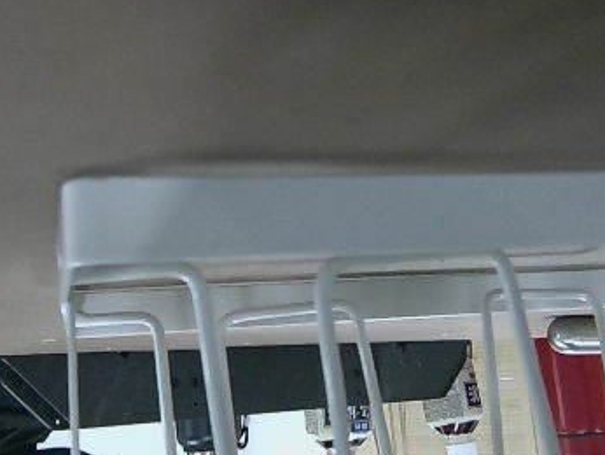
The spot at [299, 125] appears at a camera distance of 5 in.
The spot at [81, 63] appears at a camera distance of 4 in.
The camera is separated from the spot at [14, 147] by 5 in.
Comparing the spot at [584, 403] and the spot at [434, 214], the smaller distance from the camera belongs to the spot at [434, 214].
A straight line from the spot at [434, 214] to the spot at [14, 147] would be 3 in long.
